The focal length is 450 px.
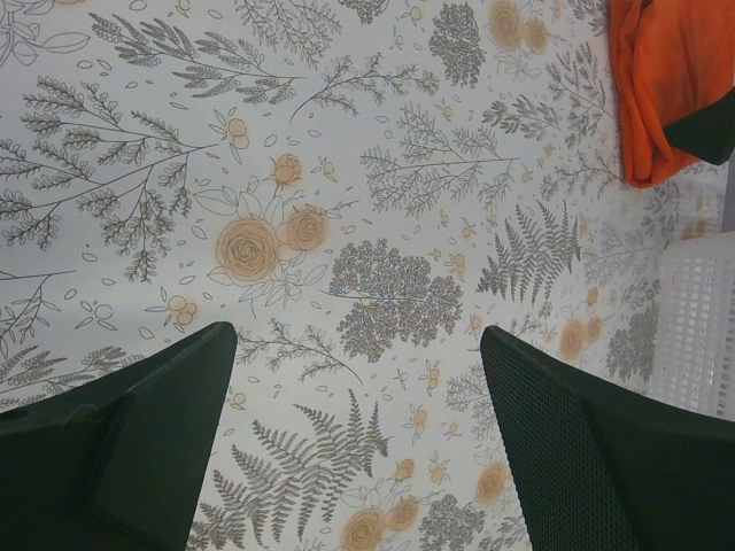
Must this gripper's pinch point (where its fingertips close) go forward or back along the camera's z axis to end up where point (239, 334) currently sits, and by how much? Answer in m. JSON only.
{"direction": "forward", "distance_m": 0.127}

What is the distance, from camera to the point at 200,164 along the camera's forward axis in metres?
0.253

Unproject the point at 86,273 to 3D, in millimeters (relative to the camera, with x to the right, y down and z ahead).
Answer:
(-139, -3, 229)

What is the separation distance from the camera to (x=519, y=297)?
420 mm

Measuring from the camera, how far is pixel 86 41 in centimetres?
21.8

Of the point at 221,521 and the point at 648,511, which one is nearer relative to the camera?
the point at 648,511

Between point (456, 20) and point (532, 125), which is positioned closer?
point (456, 20)

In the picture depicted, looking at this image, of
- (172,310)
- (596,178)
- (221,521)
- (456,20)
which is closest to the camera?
(172,310)

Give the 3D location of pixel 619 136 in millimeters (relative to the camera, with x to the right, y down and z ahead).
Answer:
(284, -156, 484)

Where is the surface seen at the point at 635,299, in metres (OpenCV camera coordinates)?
(0.337, 0.024, 0.543)

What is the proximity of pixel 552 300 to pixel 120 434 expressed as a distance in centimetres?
44.0

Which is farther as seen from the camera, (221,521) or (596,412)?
(221,521)

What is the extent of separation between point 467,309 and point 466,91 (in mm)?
178

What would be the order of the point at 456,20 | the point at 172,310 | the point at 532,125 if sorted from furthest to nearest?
the point at 532,125 > the point at 456,20 > the point at 172,310

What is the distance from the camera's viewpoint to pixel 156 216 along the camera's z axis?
0.244 m

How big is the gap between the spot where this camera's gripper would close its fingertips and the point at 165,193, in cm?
15.5

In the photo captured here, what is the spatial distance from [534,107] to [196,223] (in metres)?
0.316

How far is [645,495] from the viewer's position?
6.3 cm

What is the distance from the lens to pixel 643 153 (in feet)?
1.553

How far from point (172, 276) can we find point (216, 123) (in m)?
0.090

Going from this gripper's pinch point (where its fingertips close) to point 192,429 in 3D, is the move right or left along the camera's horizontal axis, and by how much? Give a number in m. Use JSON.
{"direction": "left", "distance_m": 0.041}

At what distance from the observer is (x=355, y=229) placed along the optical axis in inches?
12.34

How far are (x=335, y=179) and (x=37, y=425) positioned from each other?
0.832ft

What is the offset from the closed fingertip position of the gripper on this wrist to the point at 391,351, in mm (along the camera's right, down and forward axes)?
(26, 37, 193)

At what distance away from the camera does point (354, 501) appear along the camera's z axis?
1.113ft

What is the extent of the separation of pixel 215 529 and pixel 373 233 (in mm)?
220

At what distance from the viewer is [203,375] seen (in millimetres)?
122
